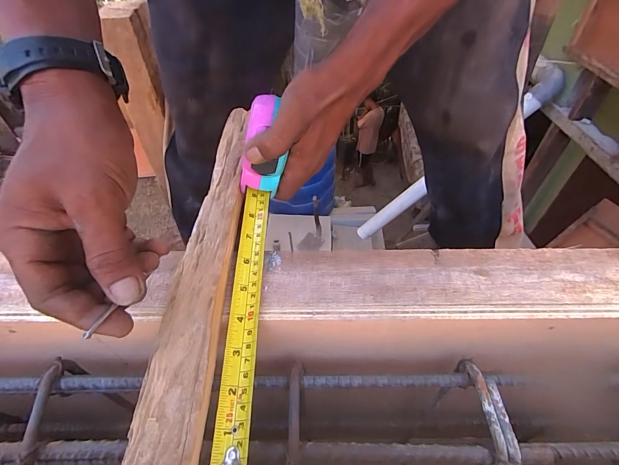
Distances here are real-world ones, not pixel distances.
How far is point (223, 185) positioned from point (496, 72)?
1.073 feet

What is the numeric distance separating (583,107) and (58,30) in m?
2.215

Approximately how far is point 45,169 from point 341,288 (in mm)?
201

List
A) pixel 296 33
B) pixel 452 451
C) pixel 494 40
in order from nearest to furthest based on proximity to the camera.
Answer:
pixel 452 451 < pixel 296 33 < pixel 494 40

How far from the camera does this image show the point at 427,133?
1.681 feet

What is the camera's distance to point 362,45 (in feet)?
0.890

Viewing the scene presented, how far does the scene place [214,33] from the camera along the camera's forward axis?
385 mm

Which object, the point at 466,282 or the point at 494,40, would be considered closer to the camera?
the point at 466,282

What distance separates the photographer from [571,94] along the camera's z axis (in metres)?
1.716

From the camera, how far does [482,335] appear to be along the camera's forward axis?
0.910 feet

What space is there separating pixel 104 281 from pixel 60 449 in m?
0.138

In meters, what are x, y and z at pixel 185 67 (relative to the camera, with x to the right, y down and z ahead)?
(-0.143, -0.190, 0.396)

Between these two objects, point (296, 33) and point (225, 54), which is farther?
point (225, 54)

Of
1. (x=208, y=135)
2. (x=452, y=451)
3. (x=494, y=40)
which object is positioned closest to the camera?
(x=452, y=451)

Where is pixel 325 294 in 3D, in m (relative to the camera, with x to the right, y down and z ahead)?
(0.013, 0.049, 0.264)

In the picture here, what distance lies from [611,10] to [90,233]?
210.6 cm

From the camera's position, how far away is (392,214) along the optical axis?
241.1 cm

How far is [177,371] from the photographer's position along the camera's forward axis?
201mm

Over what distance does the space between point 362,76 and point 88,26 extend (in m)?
0.193

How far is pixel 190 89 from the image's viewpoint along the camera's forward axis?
40.4cm

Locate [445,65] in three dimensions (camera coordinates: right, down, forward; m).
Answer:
(0.163, -0.199, 0.402)

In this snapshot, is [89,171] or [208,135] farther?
[208,135]

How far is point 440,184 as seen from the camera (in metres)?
0.518
